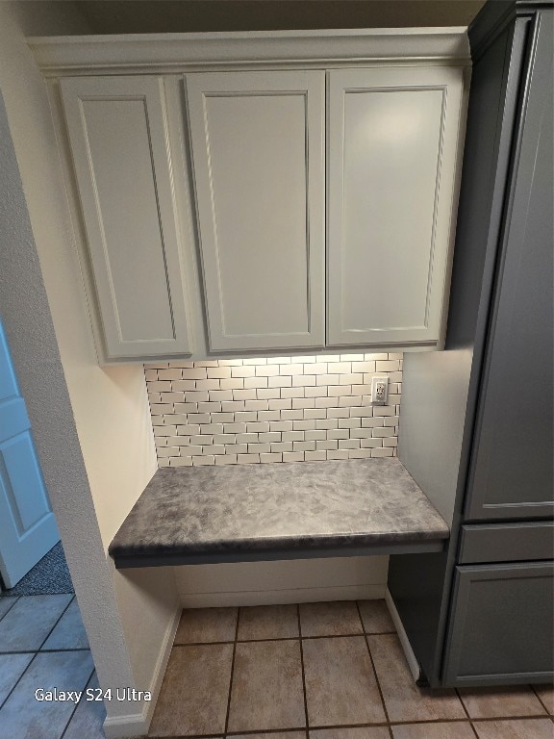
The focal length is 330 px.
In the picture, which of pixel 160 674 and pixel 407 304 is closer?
pixel 407 304

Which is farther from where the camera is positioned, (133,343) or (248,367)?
(248,367)

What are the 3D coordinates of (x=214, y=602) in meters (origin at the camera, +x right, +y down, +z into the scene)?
(-0.35, 1.30, 1.83)

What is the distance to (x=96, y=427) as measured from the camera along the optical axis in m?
1.11

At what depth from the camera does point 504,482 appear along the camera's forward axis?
109 centimetres

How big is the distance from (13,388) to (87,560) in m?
1.46

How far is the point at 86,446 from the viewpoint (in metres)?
1.04

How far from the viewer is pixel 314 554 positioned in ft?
3.99

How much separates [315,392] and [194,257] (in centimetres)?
81

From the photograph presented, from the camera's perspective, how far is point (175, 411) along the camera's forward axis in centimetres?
158

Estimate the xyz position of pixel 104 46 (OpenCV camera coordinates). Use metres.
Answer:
(-0.48, -0.89, 0.91)

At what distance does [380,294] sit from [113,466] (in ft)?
3.75

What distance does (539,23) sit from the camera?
789 mm

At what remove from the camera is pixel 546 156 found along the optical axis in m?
0.85

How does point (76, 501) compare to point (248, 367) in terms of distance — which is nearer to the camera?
point (76, 501)

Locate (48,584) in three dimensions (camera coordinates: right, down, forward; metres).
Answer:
(-1.42, 1.33, 2.04)

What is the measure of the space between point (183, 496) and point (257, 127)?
140cm

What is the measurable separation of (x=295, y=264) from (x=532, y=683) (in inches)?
77.3

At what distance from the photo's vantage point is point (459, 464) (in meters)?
1.10

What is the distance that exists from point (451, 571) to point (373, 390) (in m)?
0.75

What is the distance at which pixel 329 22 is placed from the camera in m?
1.21
